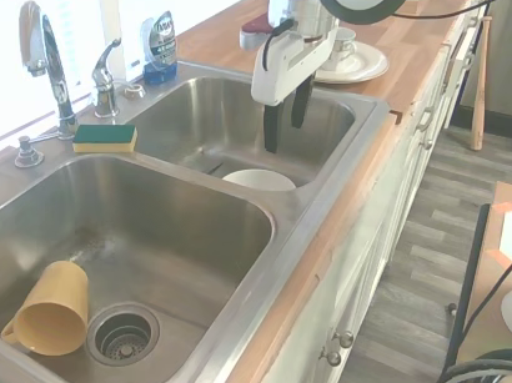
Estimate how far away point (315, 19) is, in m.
0.614
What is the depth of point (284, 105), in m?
0.679
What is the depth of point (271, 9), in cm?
63.9
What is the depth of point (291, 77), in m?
0.648
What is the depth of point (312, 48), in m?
0.688
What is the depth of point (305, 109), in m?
0.765
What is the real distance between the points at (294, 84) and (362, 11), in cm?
17.6
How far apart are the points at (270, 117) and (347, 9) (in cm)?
21.5
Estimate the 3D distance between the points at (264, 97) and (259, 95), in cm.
0.7
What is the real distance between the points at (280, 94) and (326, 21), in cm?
10.7
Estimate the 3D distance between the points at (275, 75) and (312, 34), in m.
0.077
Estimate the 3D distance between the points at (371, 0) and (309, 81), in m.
0.255
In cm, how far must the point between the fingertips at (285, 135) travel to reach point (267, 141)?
5.1
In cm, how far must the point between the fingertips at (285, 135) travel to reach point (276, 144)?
5.2
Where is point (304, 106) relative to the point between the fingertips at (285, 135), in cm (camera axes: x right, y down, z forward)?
3.0, -4.4, 0.4
